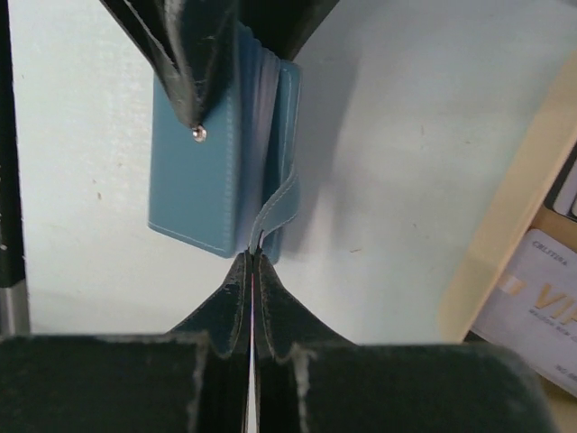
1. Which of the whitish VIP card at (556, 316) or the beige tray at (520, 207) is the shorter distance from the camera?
the beige tray
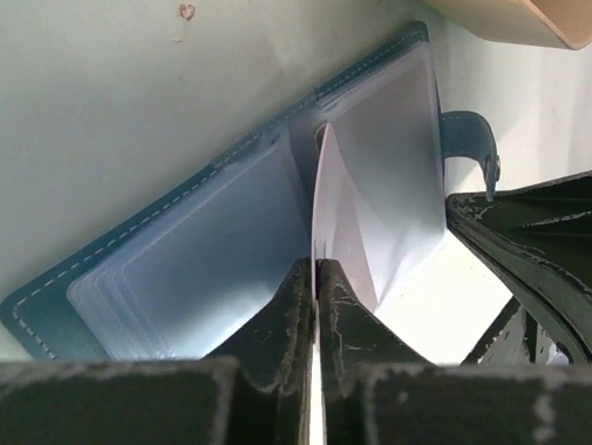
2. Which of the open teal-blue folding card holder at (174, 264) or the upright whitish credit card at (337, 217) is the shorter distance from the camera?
the open teal-blue folding card holder
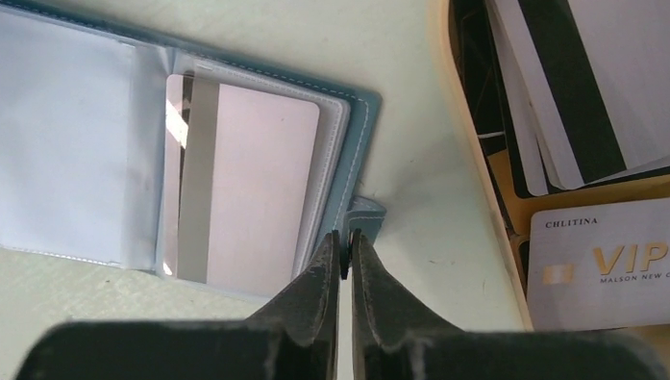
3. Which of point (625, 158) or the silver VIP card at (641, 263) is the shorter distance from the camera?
point (625, 158)
